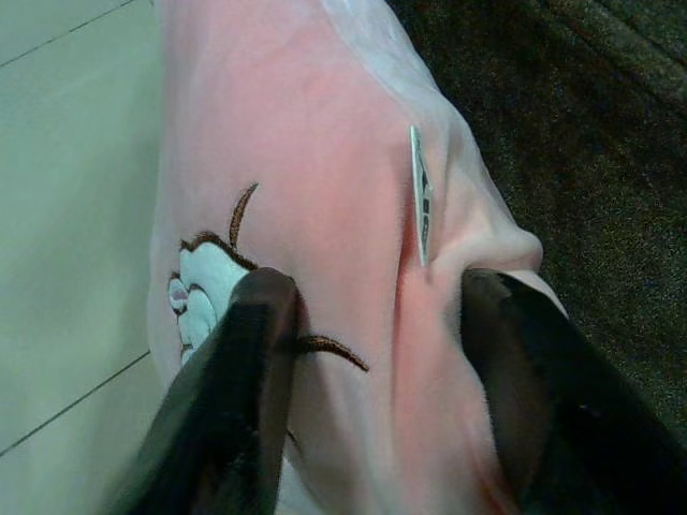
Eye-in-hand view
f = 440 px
Taking depth into account, the point at (222, 195) and the point at (355, 214) are 53 millimeters apart.
From the lens, the point at (620, 201) is about 115 millimeters away.
The camera sees the point at (222, 195) at a depth of 127 millimeters.
Between the point at (355, 214) and the point at (552, 82), the lens is nearest to the point at (355, 214).
